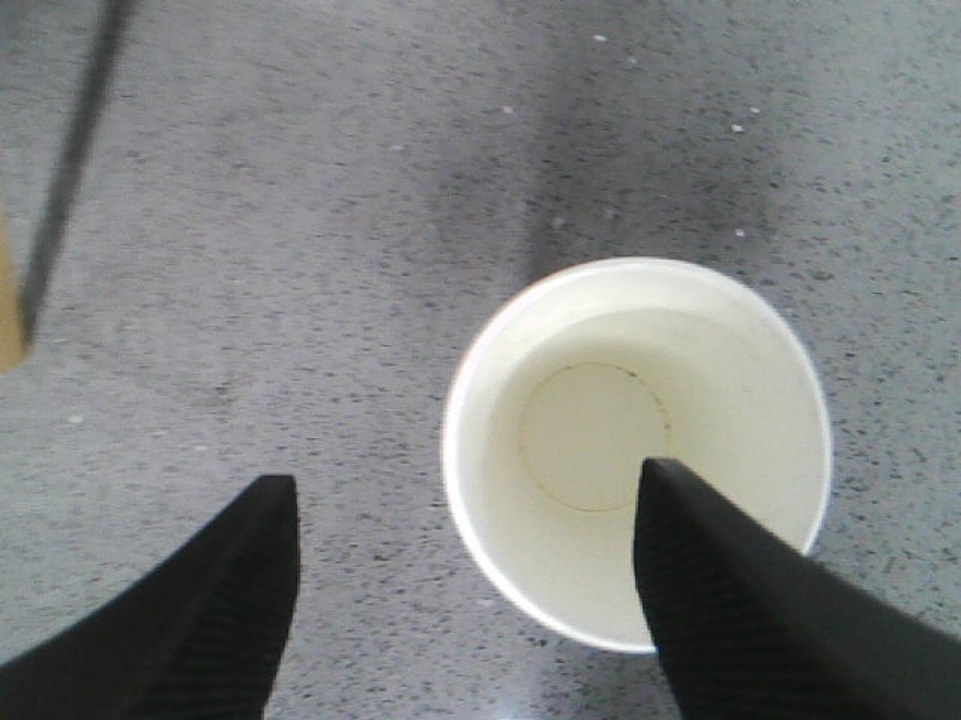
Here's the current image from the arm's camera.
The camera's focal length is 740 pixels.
- Estimate how far the cup sits to the left or right of the gripper tips.
- Close to 2.4in to the right.
- What's the forward offset of the cup from the fingertips along the tool axis?
- I'd say 5.9in.
